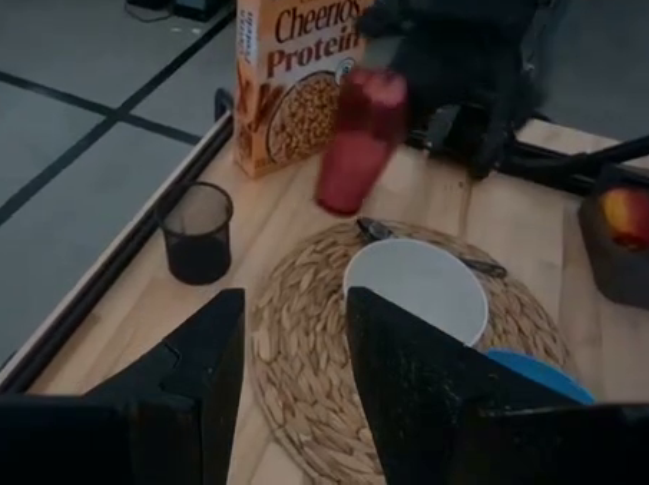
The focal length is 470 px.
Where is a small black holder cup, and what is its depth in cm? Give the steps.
Position in the image: (194, 218)
Edge pixels: (194, 182), (194, 283)
Size in the image = 283 - 182 = 101 px
True size ≈ 12.9 cm
Depth = focal length × true size / size in the image = 470 × 12.9 / 101 = 60.0 cm
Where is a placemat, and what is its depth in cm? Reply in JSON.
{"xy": [298, 348], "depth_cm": 52.4}
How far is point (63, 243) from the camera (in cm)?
173.3
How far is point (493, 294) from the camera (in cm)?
58.5
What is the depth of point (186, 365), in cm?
6.7
